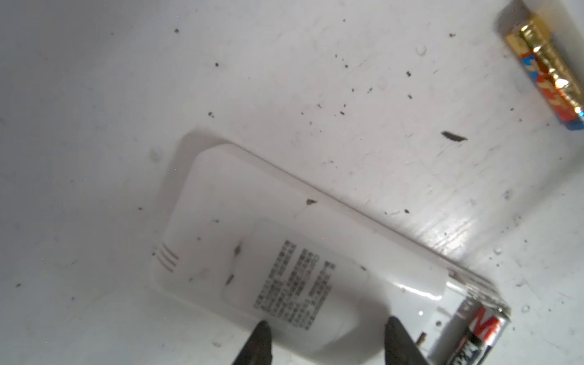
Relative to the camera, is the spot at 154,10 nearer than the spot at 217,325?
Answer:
Yes
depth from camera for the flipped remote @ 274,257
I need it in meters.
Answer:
0.093 m
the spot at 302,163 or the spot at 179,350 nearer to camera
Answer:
The spot at 302,163
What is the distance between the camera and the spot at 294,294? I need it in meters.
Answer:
0.095 m
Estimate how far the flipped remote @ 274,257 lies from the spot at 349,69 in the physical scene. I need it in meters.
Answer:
0.065 m
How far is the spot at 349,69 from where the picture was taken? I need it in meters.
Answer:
0.093 m
